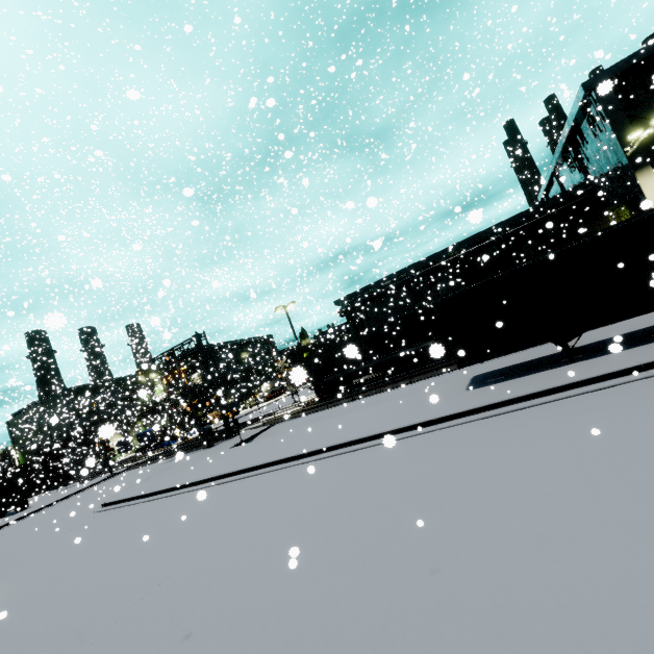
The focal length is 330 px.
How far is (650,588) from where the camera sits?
10.4 ft

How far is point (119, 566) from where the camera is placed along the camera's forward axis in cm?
902

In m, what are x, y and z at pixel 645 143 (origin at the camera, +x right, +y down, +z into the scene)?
(23.29, -13.39, 24.29)

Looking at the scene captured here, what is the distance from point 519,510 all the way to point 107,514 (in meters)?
18.9

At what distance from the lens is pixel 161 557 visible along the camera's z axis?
849 cm

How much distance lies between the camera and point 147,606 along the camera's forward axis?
6.37m

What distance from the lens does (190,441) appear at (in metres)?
38.1

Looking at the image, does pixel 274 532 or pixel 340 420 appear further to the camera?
pixel 340 420

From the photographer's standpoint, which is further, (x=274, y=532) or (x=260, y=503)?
(x=260, y=503)

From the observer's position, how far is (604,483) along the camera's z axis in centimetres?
492

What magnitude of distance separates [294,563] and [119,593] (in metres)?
7.03

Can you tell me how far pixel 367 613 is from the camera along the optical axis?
417 cm

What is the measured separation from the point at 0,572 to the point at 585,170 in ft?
166

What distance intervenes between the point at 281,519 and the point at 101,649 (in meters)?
3.72

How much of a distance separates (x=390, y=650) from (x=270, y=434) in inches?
779

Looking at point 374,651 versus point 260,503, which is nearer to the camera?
point 374,651

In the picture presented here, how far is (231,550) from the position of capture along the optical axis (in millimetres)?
7394

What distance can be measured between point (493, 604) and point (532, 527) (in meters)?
1.41

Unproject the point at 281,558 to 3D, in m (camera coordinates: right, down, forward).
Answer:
(-0.85, 4.37, 6.25)

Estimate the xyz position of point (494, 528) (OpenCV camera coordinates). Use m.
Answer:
(2.45, 2.96, 4.85)

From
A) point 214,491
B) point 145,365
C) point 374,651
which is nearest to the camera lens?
point 374,651

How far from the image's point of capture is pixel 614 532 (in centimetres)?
398

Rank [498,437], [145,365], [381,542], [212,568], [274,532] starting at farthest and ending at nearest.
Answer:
[145,365] → [498,437] → [274,532] → [212,568] → [381,542]
